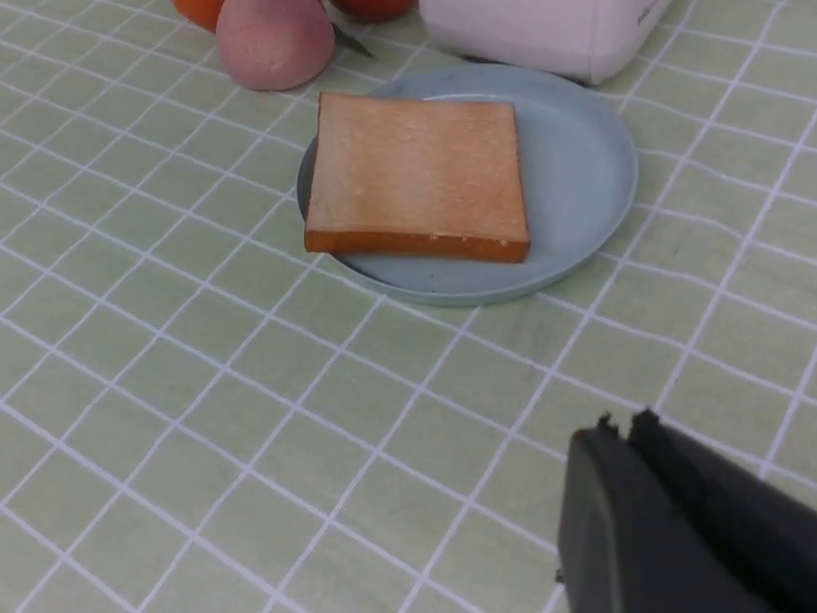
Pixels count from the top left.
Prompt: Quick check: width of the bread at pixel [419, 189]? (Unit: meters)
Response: 0.113 m

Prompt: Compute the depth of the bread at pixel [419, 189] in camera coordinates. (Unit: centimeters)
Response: 47.1 cm

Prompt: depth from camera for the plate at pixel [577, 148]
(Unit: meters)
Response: 0.505 m

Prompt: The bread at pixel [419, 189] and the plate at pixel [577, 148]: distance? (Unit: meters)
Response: 0.105 m

